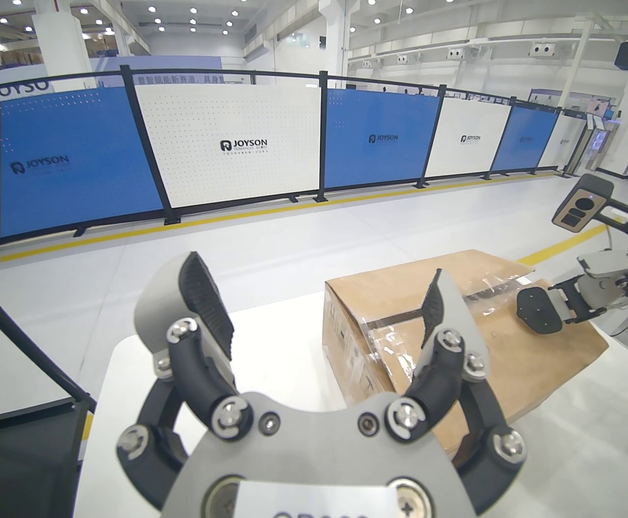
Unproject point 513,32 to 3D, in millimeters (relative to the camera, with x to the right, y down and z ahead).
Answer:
(4532, -5314, 4744)

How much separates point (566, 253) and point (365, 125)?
2.254 meters

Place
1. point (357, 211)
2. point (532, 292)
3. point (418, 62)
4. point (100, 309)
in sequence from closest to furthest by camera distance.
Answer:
1. point (532, 292)
2. point (100, 309)
3. point (357, 211)
4. point (418, 62)

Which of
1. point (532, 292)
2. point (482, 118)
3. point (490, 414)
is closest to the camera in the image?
point (490, 414)

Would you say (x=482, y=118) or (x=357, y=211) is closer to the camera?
(x=357, y=211)

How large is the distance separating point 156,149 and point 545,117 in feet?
17.212

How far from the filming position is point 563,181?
3.940 m

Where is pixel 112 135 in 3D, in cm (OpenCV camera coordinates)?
(-154.0, -91.6, 163.1)

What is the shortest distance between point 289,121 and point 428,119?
167.6cm

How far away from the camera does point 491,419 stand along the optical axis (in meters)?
0.067

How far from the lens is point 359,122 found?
2398mm

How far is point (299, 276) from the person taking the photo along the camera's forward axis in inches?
62.57

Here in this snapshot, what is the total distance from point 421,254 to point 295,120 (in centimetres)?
164.3

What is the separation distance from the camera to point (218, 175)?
6.964ft

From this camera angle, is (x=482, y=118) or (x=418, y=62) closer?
(x=482, y=118)

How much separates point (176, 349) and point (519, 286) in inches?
16.98

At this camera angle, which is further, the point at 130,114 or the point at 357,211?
the point at 357,211

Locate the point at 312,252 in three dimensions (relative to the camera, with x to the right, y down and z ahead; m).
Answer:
(-0.051, -0.048, 1.830)

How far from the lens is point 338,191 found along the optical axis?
9.201 ft

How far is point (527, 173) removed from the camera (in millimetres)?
4092

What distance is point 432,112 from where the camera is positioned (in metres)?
2.647

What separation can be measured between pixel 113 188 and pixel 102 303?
3.494 feet

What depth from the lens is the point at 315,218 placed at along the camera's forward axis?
7.580ft
